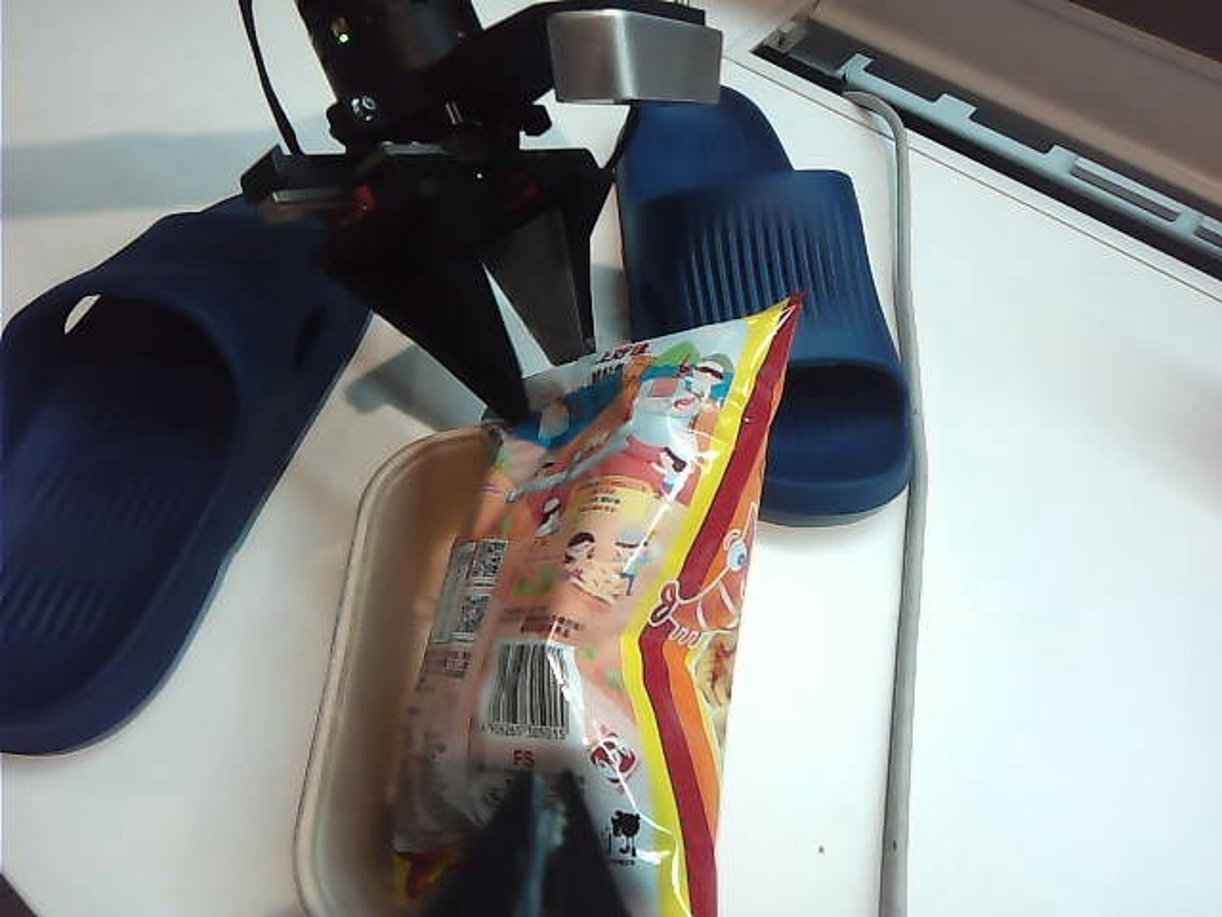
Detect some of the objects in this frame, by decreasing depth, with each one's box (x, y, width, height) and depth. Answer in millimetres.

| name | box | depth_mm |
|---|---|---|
| dark blue slipper | [617, 88, 294, 435] | 378 |
| dark blue slipper | [0, 201, 369, 554] | 377 |
| grey cable | [844, 90, 84, 827] | 352 |
| beige plastic tray | [296, 430, 193, 487] | 339 |

